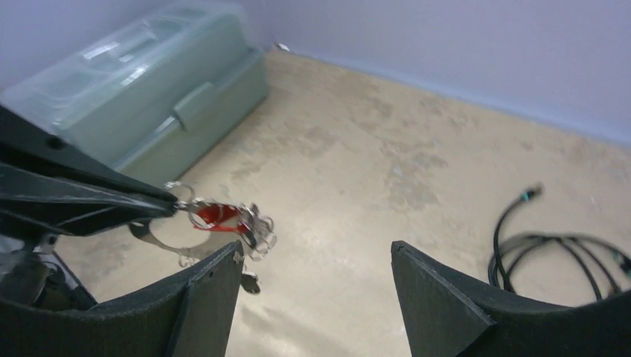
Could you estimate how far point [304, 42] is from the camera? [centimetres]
89.2 centimetres
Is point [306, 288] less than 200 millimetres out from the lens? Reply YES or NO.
NO
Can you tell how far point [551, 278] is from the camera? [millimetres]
427 millimetres
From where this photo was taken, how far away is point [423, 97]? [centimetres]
70.6 centimetres
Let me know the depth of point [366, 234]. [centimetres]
50.5 centimetres
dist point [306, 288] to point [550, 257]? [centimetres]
34.3 centimetres
